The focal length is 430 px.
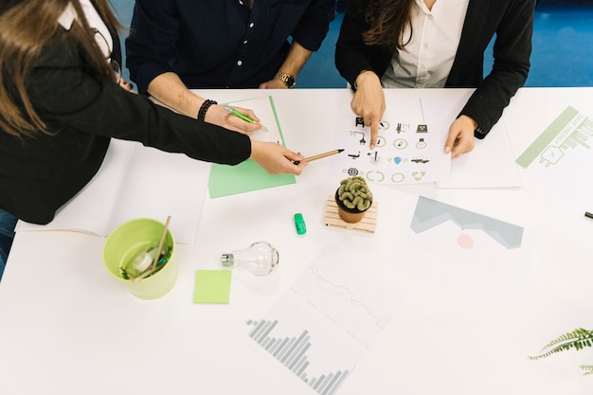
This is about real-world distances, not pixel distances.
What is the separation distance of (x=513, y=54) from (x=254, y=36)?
2.45ft

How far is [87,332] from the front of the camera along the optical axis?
2.68ft

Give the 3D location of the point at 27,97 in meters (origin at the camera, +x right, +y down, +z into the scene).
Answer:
(-0.43, -0.16, 0.68)

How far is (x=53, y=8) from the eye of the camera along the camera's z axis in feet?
2.08

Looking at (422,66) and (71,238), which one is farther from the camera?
(422,66)

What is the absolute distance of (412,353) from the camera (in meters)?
0.81

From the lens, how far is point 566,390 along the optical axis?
2.55 feet

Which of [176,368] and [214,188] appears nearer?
[176,368]

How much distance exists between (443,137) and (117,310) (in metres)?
0.86

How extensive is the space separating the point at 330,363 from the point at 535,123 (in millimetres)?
838

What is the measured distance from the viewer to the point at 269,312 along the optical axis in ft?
2.78

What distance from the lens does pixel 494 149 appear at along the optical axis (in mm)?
1087

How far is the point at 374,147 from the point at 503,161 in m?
0.32

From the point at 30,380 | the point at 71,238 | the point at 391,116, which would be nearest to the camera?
the point at 30,380

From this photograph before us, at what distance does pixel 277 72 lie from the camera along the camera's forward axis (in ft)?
4.92

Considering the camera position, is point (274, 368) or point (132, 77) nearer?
point (274, 368)

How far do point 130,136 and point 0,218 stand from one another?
510 millimetres

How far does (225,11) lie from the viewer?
3.88 feet

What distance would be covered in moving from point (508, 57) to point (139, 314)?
116 centimetres

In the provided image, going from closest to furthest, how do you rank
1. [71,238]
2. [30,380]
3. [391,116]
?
[30,380]
[71,238]
[391,116]

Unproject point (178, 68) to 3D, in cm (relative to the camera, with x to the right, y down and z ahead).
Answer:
(-39, -43, 141)

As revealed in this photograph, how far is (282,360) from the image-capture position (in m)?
0.80

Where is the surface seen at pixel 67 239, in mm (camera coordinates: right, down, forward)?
(-495, 90, 921)
